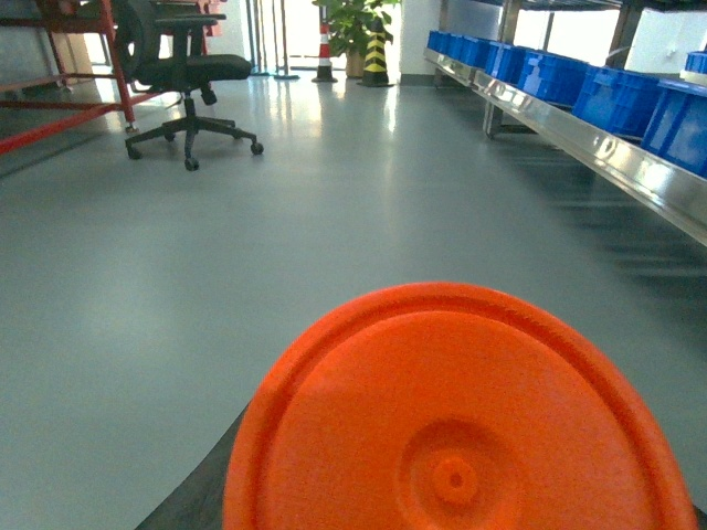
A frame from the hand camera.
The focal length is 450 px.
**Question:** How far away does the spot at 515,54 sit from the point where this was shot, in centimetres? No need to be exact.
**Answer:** about 195 cm

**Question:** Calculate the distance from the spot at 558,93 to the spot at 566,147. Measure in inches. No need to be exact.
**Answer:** about 14 in

